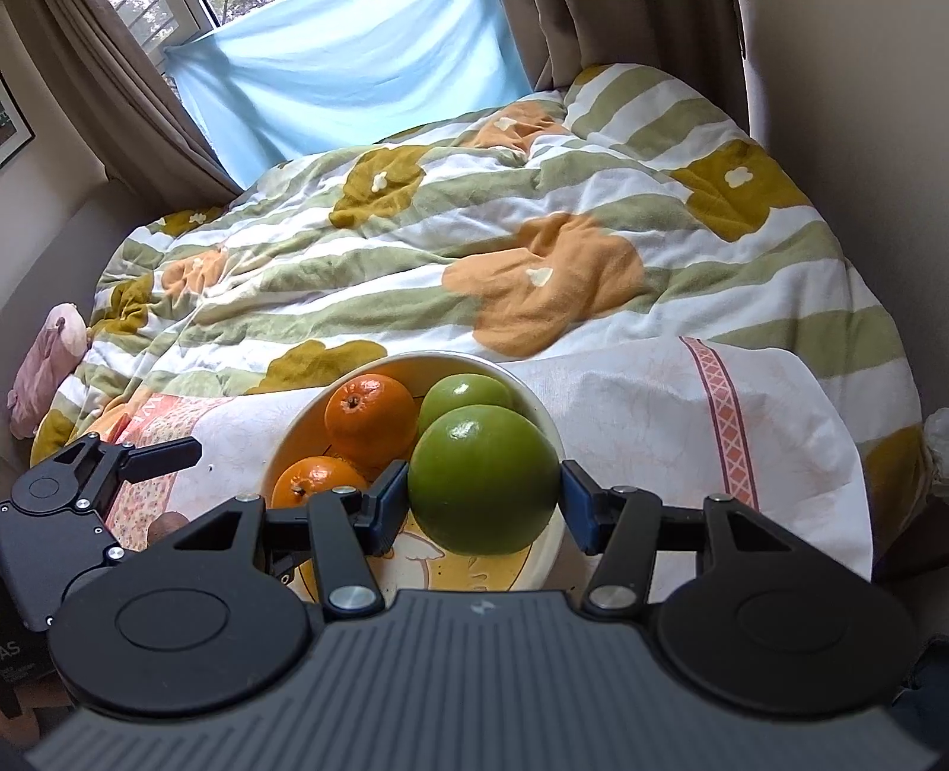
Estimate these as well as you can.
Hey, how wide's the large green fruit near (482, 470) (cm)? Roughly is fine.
~4 centimetres
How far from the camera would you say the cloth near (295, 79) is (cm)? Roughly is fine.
~115 centimetres
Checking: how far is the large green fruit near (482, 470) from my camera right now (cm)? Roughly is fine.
~12 centimetres
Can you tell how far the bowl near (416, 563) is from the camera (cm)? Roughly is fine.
~23 centimetres
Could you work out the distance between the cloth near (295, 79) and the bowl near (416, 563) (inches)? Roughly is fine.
~60 inches
